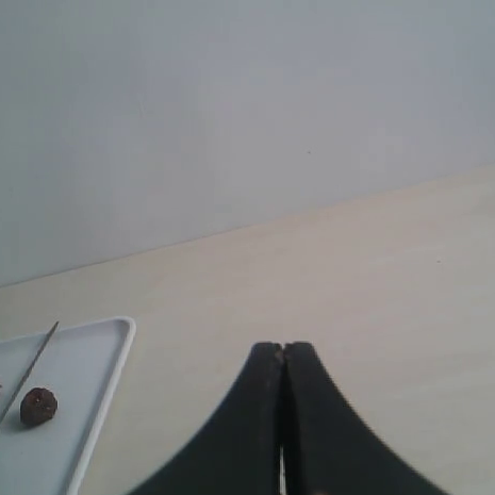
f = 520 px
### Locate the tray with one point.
(103, 405)

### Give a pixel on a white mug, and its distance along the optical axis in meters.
I don't see any white mug in this image.

